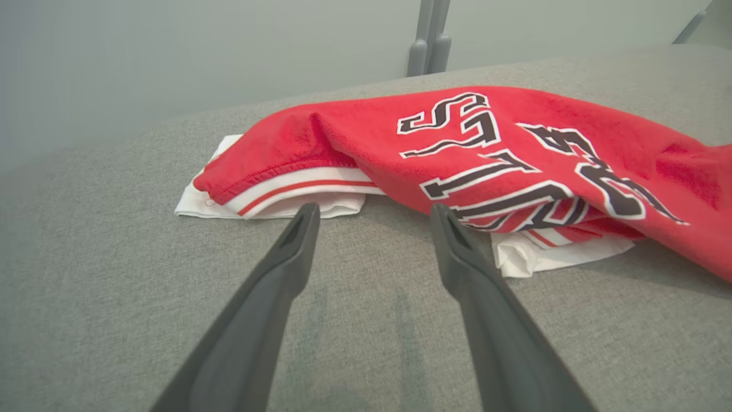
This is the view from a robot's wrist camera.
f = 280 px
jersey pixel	<502, 154>
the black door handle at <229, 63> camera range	Black door handle not visible.
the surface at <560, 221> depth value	14.6 centimetres.
